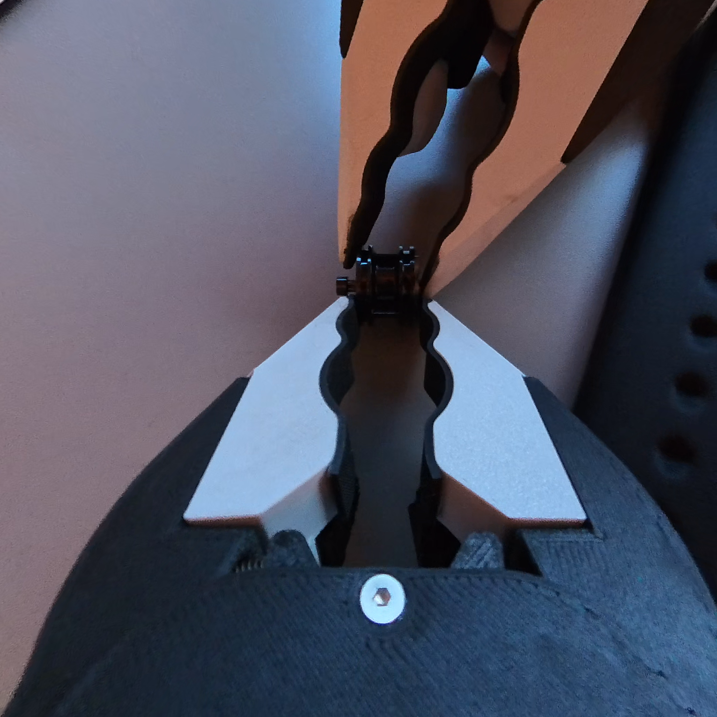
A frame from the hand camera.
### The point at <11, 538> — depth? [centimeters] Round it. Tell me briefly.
Roughly 16 cm from the viewpoint.

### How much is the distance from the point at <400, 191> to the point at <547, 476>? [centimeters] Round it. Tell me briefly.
Around 14 cm, point to point.

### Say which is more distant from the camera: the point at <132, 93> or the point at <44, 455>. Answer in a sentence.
The point at <132, 93> is farther.

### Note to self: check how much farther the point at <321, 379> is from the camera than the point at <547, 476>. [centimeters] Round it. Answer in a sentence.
That's about 3 cm.

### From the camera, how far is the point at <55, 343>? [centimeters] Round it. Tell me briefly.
Maybe 18 cm.

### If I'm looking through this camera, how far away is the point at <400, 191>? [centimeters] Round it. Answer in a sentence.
Its depth is about 17 cm.

